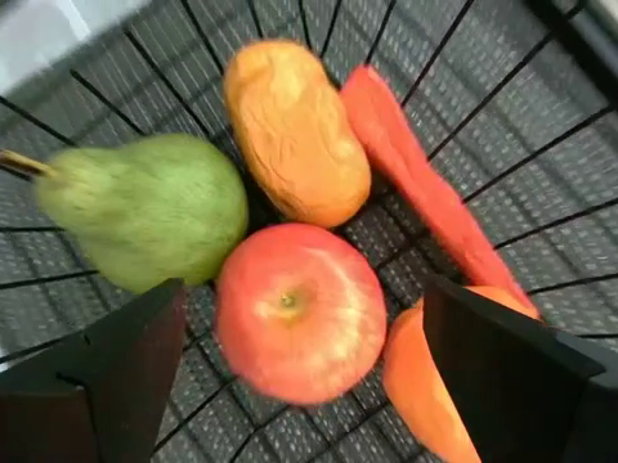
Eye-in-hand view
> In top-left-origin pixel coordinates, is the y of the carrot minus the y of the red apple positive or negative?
negative
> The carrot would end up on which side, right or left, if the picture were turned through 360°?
right
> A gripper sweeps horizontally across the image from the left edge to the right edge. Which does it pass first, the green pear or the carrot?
the green pear
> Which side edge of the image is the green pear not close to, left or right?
right
